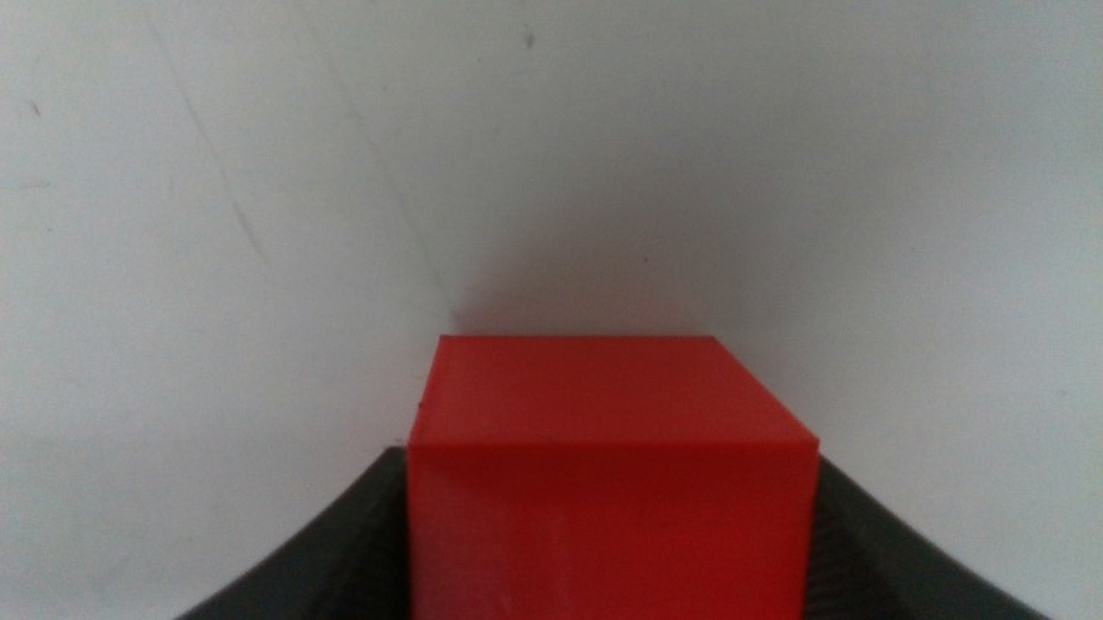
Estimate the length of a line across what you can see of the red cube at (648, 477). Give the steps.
Physical size ≈ 5.3 cm
Edge pixels: (409, 477), (816, 477)
Size in the image = 816 - 409 = 407 px
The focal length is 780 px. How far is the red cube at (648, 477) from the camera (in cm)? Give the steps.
Depth = focal length · physical size / size in the image = 780 · 5.3 / 407 = 10.2 cm
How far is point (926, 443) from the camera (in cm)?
15.3
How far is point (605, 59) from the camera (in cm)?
13.1
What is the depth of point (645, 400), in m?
0.112
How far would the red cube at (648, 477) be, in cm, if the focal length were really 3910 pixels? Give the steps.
Depth = focal length · physical size / size in the image = 3910 · 5.3 / 407 = 50.9 cm
